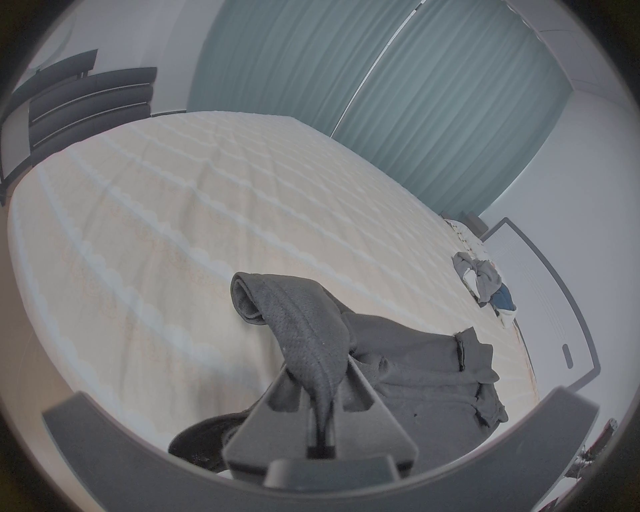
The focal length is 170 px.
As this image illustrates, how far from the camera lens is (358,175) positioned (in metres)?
0.664

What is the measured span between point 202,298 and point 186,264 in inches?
1.56

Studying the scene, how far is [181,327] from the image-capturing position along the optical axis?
0.363 ft

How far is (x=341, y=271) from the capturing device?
0.246 m

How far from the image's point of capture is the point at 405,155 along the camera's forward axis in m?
1.294

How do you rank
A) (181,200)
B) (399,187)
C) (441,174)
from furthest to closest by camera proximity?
(441,174)
(399,187)
(181,200)

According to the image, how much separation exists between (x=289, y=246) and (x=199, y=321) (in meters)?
0.139

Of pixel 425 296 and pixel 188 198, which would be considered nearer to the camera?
pixel 188 198

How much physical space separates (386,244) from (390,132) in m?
1.387

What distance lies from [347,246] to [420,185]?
5.240 feet

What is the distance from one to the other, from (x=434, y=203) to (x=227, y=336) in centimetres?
194.5

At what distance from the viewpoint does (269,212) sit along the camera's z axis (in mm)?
250

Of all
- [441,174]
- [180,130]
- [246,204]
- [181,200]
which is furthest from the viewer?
[441,174]

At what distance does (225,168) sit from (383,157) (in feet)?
4.913

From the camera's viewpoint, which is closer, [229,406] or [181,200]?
[229,406]

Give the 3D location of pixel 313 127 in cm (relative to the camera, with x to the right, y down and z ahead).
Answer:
(-5.4, -113.6, 130.6)

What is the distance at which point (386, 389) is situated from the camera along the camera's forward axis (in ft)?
0.464

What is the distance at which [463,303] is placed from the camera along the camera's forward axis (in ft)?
1.362

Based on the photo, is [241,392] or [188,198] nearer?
[241,392]

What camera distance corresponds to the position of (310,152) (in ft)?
1.853

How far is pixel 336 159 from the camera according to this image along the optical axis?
0.669 metres

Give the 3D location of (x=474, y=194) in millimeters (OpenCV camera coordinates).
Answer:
(1576, -628, 1324)

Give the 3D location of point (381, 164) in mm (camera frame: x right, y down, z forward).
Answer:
(556, -831, 1397)
